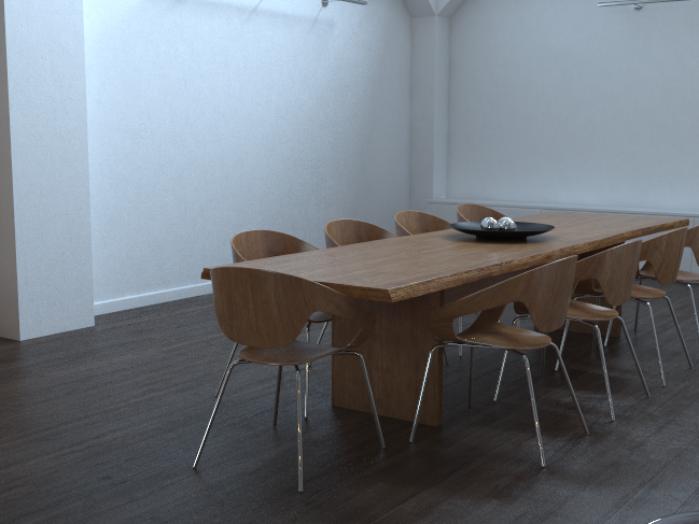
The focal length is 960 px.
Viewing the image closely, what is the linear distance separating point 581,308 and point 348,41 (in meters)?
5.14

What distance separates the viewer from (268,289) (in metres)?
3.58

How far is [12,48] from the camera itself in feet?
19.4

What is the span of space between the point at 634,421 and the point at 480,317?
2.87 feet

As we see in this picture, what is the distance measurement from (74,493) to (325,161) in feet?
19.4

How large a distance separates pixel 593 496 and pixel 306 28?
20.2 feet

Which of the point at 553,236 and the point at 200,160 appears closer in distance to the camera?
the point at 553,236

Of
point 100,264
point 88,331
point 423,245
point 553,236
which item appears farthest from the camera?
point 100,264

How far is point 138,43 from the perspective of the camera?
7135 mm

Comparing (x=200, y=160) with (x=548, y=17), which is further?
(x=548, y=17)

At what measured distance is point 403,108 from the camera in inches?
401

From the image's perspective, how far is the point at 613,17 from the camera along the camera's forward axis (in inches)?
363

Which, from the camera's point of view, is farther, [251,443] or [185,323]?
[185,323]

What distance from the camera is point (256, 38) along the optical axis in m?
8.20

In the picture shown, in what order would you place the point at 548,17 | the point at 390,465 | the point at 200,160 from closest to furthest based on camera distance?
the point at 390,465
the point at 200,160
the point at 548,17

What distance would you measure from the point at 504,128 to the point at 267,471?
6894mm

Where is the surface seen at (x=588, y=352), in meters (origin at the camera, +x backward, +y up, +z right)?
(-5.87, -0.56, 1.47)

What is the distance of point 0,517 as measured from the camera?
11.0 ft

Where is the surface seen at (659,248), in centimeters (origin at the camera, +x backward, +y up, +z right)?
(-507, 7, 165)

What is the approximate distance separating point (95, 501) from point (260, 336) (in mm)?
850

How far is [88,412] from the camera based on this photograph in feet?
15.0

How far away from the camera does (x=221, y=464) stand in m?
3.88

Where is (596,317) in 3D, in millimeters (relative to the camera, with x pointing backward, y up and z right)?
(-4655, -274, 1205)
